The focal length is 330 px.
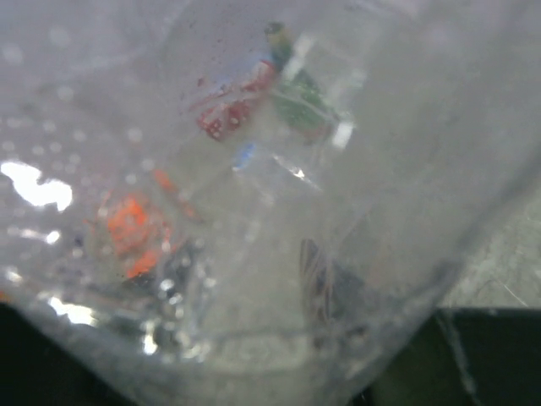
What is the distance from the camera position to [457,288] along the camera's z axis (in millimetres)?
353

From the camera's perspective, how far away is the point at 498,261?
353 millimetres

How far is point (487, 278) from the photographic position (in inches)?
13.71
